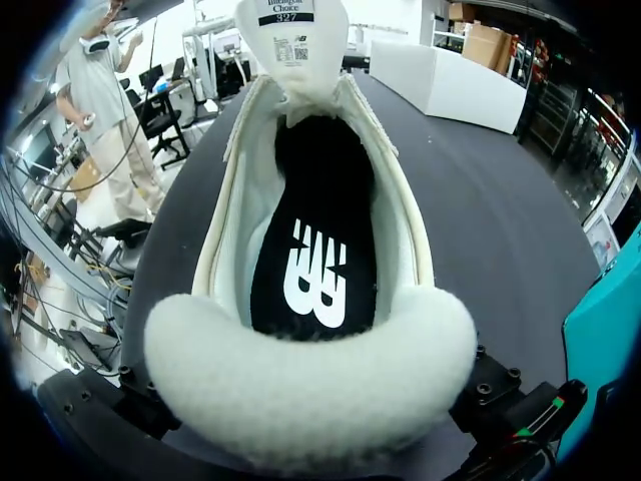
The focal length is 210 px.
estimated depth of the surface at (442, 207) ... 17.7cm.
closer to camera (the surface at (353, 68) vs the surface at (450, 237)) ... The surface at (450, 237).
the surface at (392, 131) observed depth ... 26.8cm.
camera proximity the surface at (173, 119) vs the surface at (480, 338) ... The surface at (480, 338).
